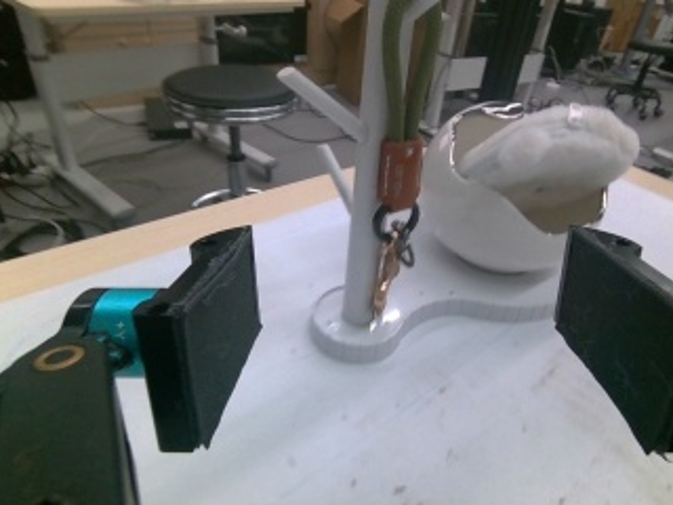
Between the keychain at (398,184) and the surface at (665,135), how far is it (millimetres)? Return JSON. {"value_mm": 3176}
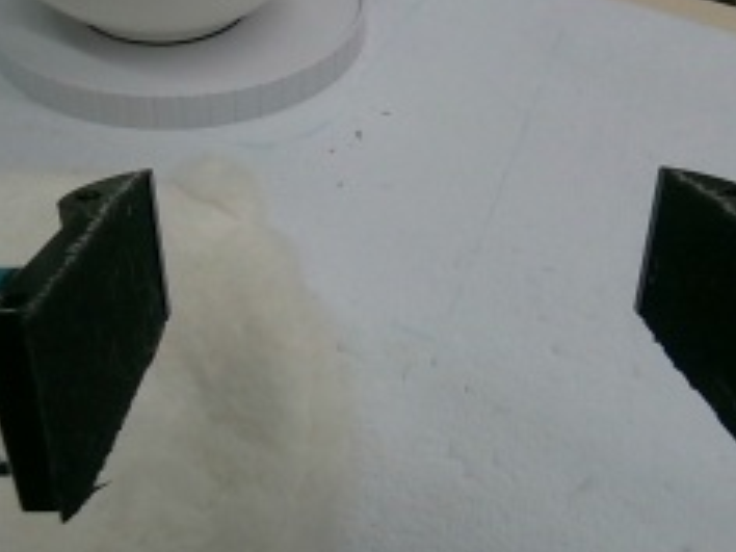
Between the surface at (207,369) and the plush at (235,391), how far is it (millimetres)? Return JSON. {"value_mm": 11}
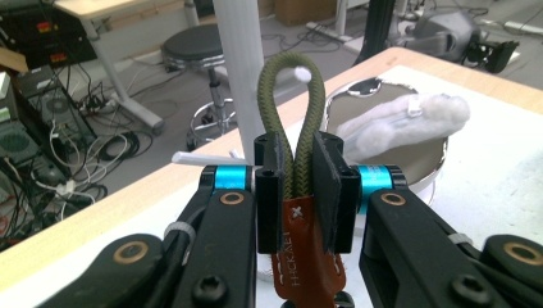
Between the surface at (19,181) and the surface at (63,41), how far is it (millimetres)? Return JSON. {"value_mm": 1403}
